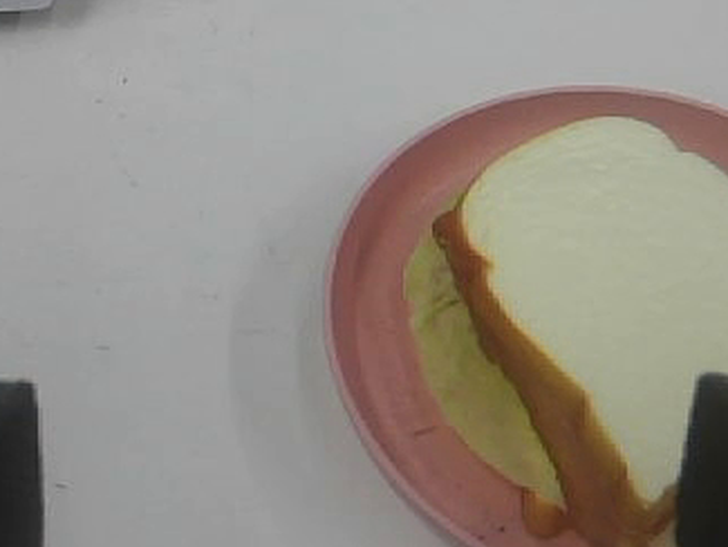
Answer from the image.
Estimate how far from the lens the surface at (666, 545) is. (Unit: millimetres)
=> approx. 353 millimetres
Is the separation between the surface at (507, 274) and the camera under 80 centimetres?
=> yes
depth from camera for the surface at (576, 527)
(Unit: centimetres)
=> approx. 36.2 centimetres
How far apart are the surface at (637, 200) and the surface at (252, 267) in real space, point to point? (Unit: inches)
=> approx. 5.9 inches
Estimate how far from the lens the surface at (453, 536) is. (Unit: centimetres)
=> approx. 37.5 centimetres
